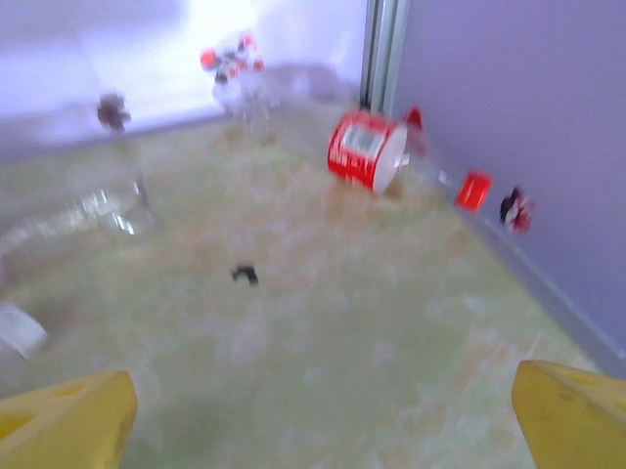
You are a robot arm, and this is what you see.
From where this photo was taken, how far away is the red-labelled bottle at pixel (370,148)? Answer in a sentence.
The camera is 31 centimetres from the red-labelled bottle at pixel (370,148).

I wonder if pixel (332,106) is further away from the camera than pixel (287,207). (yes/no)
yes

depth from camera for pixel (27,206)
Answer in a sentence.
That's 33 centimetres.

From the camera, how far is pixel (197,255)? Answer in a sentence.
It's 30 centimetres away.

